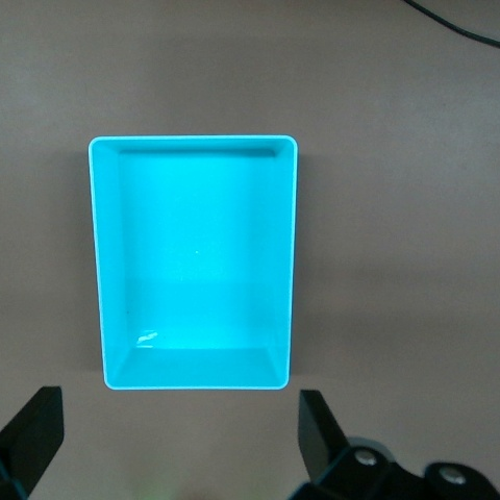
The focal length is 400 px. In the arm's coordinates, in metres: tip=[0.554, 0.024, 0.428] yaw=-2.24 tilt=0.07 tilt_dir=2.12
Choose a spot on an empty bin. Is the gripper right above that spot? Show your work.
Empty bin: at (192, 139)
Going straight down, the gripper lands at: (207, 241)
Gap right in the picture: about -0.013 m
Gap up in the picture: about 0.131 m
Picture right, in the arm's axes = (cos(yaw), sin(yaw)) = (cos(-2.24), sin(-2.24)) = (-0.620, -0.784)
Picture up, in the arm's axes = (-sin(yaw), cos(yaw)) = (0.784, -0.620)
Move = gap right * picture right + gap up * picture up = -0.013 * (-0.620, -0.784) + 0.131 * (0.784, -0.620) = (0.111, -0.071) m
New position = tip + move = (0.554, 0.024) + (0.111, -0.071) = (0.665, -0.047) m
Length of the move = sqrt(0.111^2 + (-0.071)^2) = 0.132 m
Lined up (within 0.02 m)? 0.132 >= 0.02, so no
